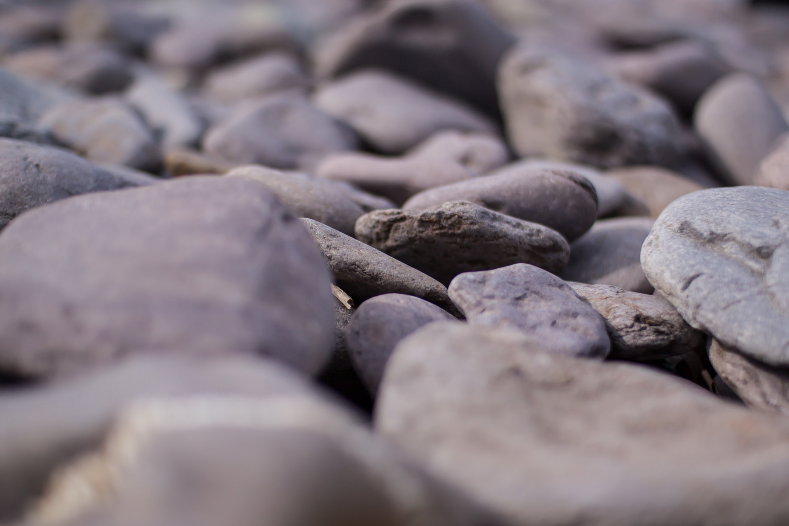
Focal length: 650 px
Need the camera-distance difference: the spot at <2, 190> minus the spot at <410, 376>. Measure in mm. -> 44 millimeters
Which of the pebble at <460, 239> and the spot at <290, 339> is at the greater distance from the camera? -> the pebble at <460, 239>
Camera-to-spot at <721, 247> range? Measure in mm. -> 163 millimeters
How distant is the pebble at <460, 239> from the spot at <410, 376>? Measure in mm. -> 61 millimeters
